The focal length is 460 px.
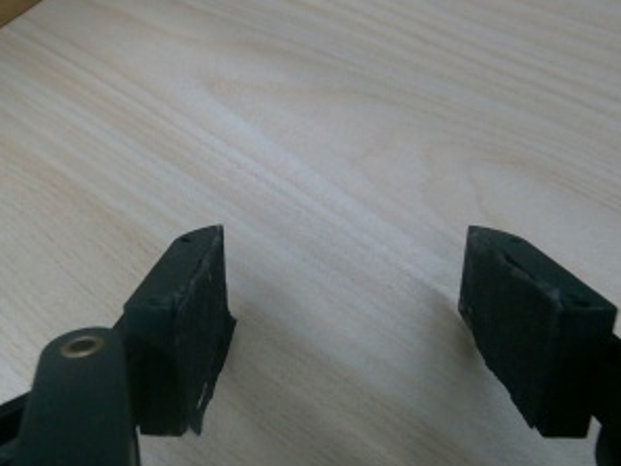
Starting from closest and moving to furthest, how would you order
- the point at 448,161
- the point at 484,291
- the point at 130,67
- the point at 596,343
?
the point at 596,343 → the point at 484,291 → the point at 448,161 → the point at 130,67

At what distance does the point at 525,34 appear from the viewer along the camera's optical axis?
16.2 centimetres

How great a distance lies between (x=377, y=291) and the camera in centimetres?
11.5

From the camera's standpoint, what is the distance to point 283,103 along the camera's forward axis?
14.6 centimetres

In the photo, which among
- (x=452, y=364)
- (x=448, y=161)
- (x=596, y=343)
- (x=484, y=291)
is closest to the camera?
(x=596, y=343)

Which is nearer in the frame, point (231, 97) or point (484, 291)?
point (484, 291)

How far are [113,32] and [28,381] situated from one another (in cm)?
12.4

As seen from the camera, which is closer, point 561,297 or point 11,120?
point 561,297

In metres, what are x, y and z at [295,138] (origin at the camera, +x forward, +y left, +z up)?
(0.139, 0.004, 0.029)

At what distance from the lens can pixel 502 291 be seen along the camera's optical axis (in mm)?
79

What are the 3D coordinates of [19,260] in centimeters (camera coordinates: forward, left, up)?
(12.0, 7.8, -0.7)

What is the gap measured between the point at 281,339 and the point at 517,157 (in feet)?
0.287

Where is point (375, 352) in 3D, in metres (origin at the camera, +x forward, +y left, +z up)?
(0.108, -0.015, -0.028)

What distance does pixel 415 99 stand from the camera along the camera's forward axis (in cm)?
14.7

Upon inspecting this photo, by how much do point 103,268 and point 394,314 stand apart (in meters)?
0.076

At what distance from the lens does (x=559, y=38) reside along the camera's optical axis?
161 mm

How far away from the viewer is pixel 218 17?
6.61 inches

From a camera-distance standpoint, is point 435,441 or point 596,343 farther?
point 435,441

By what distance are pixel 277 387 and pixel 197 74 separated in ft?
0.350

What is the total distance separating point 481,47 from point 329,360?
0.122m

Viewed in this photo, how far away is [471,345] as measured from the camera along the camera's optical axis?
108mm

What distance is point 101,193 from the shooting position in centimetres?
13.0

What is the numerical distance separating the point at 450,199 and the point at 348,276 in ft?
0.125
